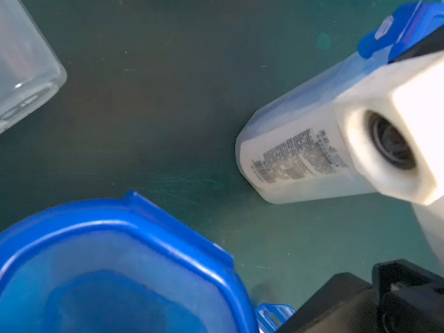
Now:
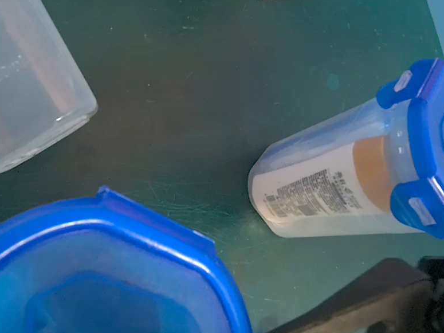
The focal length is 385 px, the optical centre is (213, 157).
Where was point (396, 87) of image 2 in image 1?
[376, 35]
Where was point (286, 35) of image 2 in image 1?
out of view
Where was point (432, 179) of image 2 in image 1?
hidden
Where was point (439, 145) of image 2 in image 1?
hidden
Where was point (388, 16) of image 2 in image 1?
out of view
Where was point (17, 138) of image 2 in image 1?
out of view
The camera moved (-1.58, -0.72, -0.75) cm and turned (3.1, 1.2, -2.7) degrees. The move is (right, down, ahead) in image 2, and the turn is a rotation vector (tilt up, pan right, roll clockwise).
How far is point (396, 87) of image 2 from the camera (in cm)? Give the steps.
In image 1: (376, 35)
Lens distortion: small, but non-square pixels can throw off triangulation
Depth by eye ~ 19.5 cm
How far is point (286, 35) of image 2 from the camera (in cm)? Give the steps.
In image 1: out of view, so can't triangulate
Depth by eye ~ 33.3 cm
